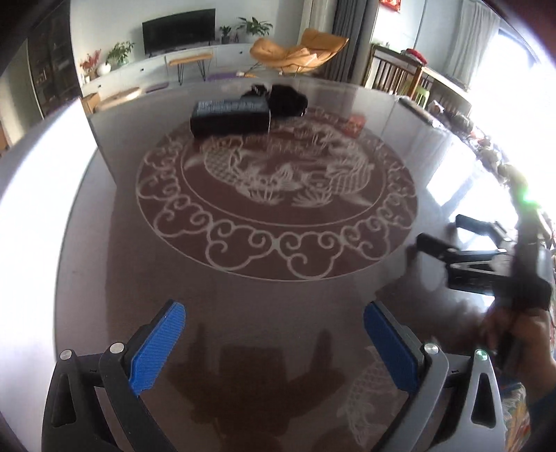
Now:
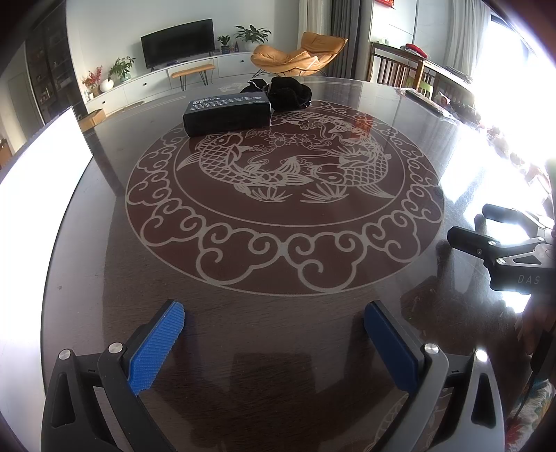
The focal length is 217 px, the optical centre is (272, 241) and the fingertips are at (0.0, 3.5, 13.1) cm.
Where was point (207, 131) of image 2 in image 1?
[211, 133]
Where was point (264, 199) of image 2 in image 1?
[261, 201]
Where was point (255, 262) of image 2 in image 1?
[254, 253]
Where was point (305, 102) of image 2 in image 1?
[301, 110]
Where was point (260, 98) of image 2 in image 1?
[261, 106]
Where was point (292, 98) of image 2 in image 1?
[289, 106]
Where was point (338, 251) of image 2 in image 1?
[320, 248]
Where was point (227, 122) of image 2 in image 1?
[230, 126]
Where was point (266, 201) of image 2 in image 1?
[262, 203]
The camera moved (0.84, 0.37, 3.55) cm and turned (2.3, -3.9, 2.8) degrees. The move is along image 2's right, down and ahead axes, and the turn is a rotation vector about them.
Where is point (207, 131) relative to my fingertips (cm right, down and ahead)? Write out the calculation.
Same point in image 1: (211, 133)
Lens distortion: large, but it mostly cancels out here
Corrected for the turn = (211, 133) rotated by (-2.3, 3.9, -2.8) degrees = (223, 148)
Shift in y = 148 - 131 = 17 px
Pixels from centre = 148 - 241 = -93 px
Depth = (focal length × move down - pixels from centre × move ahead) / shift = (217 × 0.37 - (-93) × 3.55) / 17 = (80.29 - (-330.15)) / 17 = 410.44 / 17 = 24.1 cm
Right of the camera ≈ -8.2 cm
Down from the camera ≈ -13.9 cm
From the fingertips = (right, down, depth) - fingertips = (-8.2, -13.9, 24.1) - (0.0, 3.5, 13.1) = (-8.2, -17.4, 11.0) cm
Between the fingers? no
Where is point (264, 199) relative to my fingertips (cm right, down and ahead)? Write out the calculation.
Same point in image 1: (261, 201)
Lens distortion: small
Corrected for the turn = (261, 201) rotated by (-2.3, 3.9, -2.8) degrees = (274, 210)
Shift in y = 210 - 199 = 11 px
Pixels from centre = 210 - 241 = -31 px
Depth = (focal length × move down - pixels from centre × move ahead) / shift = (217 × 0.37 - (-31) × 3.55) / 11 = (80.29 - (-110.05)) / 11 = 190.34 / 11 = 17.3 cm
Right of the camera = (x - centre x) × depth / focal length = (264 - 272) × 17.3 / 217 = -0.6 cm
Down from the camera = (y - centre y) × depth / focal length = (199 - 241) × 17.3 / 217 = -3.3 cm
From the fingertips = (right, down, depth) - fingertips = (-0.6, -3.3, 17.3) - (0.0, 3.5, 13.1) = (-0.6, -6.8, 4.2) cm
Between the fingers? no
